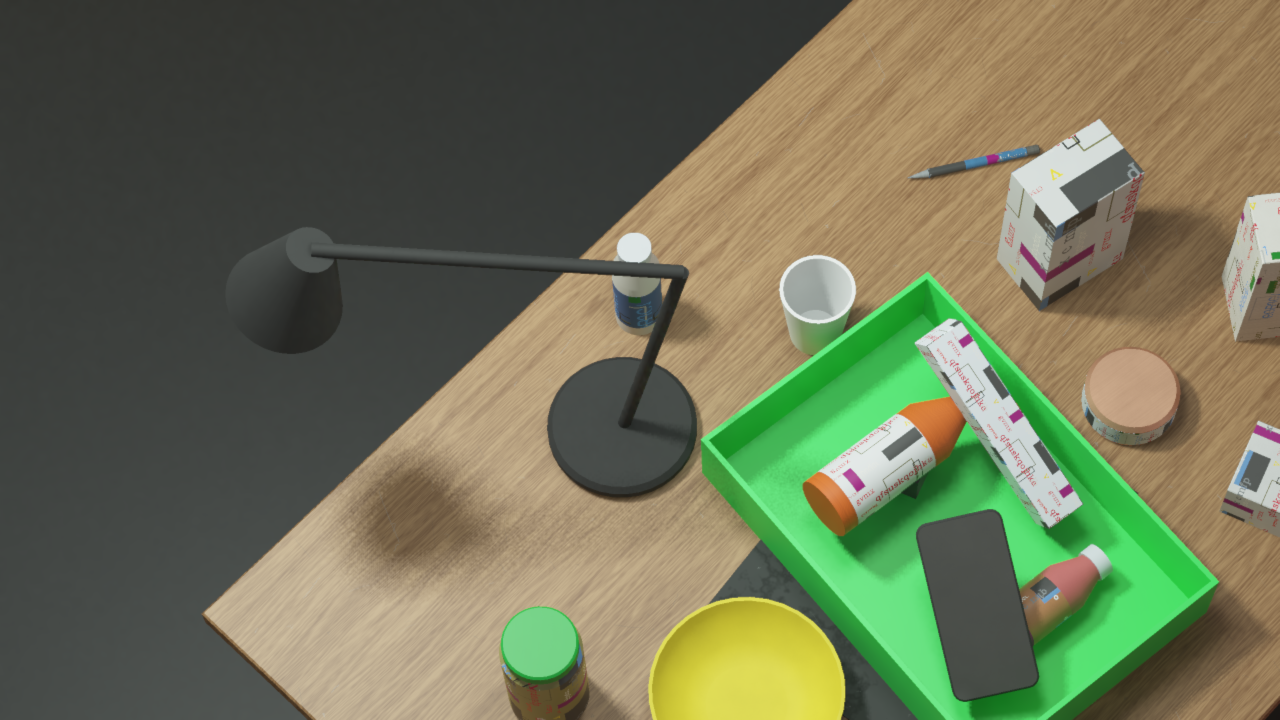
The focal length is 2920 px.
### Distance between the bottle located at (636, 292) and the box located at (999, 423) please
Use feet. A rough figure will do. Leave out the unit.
1

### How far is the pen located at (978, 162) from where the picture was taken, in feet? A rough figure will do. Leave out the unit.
9

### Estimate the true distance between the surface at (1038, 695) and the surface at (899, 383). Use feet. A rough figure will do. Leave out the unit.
1

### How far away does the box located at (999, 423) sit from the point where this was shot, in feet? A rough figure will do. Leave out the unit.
8

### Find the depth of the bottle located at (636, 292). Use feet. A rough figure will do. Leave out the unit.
9

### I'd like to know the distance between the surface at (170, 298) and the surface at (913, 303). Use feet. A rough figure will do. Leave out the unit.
4

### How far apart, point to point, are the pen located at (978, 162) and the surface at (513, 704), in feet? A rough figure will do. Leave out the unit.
2

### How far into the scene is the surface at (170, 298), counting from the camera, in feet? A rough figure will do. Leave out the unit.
12

